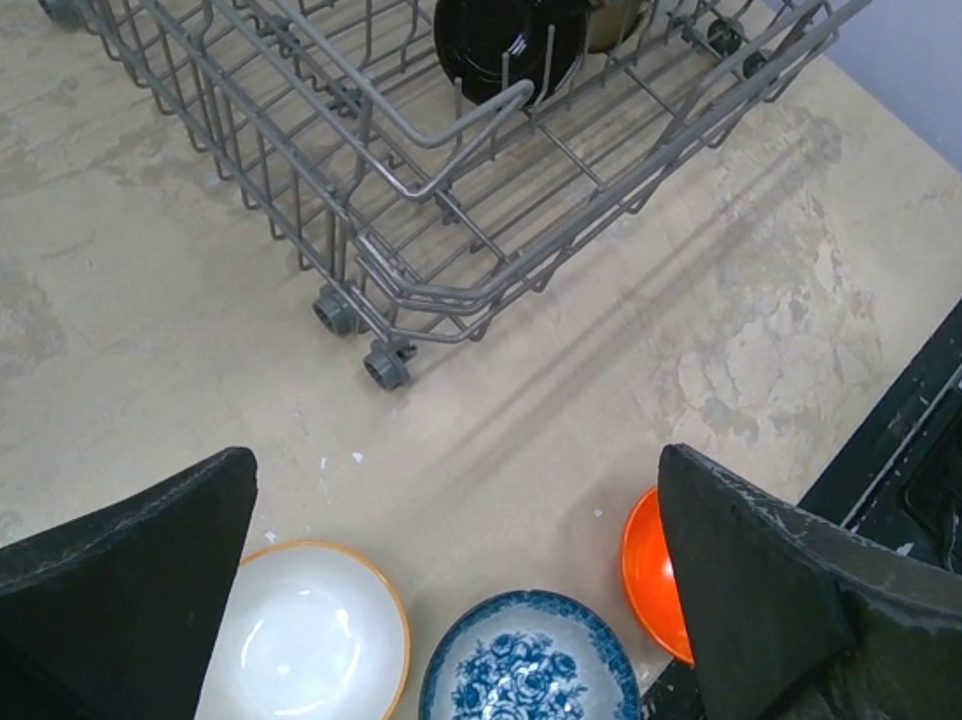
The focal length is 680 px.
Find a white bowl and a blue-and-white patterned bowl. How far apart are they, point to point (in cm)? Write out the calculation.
White bowl: pixel (312, 654), depth ≈ 37.9 cm
Blue-and-white patterned bowl: pixel (529, 680), depth ≈ 40.1 cm
Gap in the image plane ≈ 12.5 cm
Depth gap = 40.1 − 37.9 = 2.2 cm
Straight-line distance = √(gap in the image plane² + depth gap²) = √(12.5² + 2.2²) = 12.7 cm
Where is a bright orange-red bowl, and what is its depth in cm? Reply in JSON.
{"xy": [646, 563], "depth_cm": 42.8}
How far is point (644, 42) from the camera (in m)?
0.627
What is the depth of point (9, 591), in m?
0.073
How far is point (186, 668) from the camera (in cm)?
11.3
